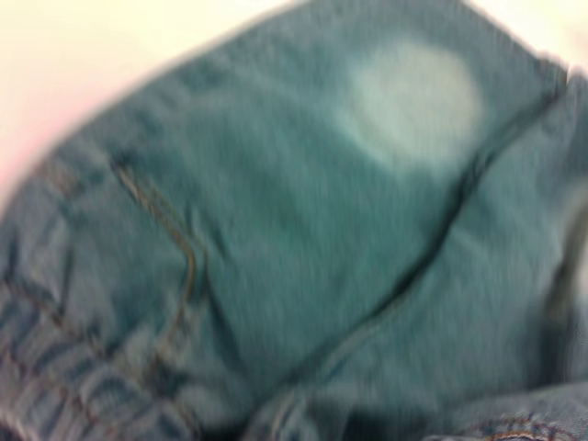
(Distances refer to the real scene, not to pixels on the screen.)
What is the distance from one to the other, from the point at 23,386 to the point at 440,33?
0.40 metres

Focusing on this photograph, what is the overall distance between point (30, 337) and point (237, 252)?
0.10 metres

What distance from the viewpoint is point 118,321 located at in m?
0.23

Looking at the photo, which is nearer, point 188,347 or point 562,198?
point 188,347

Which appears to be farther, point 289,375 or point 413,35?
point 413,35

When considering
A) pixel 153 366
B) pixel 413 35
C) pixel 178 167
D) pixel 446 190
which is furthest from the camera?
pixel 413 35

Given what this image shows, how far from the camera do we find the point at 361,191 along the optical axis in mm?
327

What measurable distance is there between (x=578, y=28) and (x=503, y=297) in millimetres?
403

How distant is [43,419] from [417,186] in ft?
0.79

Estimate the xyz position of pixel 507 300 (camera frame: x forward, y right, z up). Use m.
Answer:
(0.303, 0.118, -0.042)

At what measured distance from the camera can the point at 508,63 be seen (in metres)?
0.47

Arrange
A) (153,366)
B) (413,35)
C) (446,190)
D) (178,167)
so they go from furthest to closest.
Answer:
1. (413,35)
2. (446,190)
3. (178,167)
4. (153,366)

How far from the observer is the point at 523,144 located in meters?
0.39

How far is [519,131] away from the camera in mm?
413

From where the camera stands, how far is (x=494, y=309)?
0.970 ft

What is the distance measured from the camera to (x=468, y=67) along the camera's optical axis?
0.45 meters

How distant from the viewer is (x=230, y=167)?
0.983 ft

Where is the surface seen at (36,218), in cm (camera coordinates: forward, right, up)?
(24.1, -10.7, 0.2)

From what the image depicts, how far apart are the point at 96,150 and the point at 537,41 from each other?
42.9cm

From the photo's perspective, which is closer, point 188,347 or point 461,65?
point 188,347

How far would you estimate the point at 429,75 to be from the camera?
0.42m

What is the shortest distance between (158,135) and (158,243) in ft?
0.22

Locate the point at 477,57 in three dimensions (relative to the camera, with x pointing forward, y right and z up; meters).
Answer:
(0.461, 0.155, 0.136)
